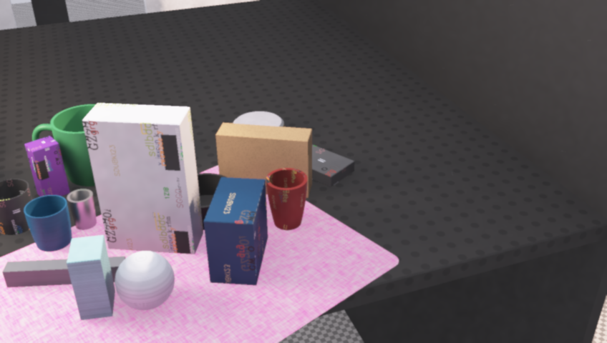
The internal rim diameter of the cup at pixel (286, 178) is 5 cm.
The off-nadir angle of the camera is 59°.
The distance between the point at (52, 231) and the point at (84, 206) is 6 cm.
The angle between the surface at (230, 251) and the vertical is 0°.
